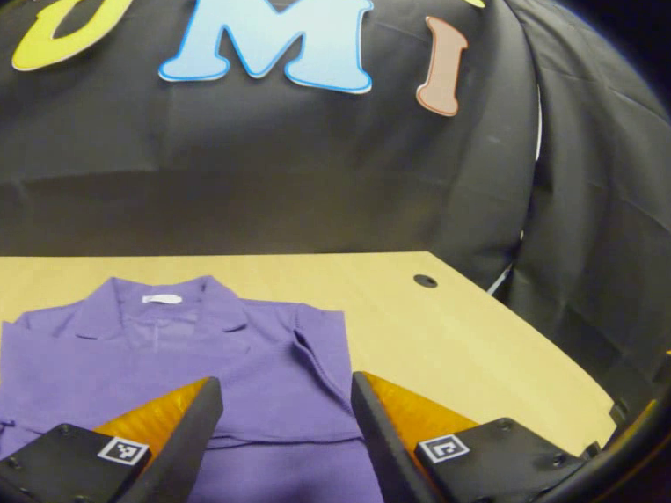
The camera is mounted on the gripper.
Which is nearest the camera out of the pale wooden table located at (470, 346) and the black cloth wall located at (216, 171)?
the pale wooden table

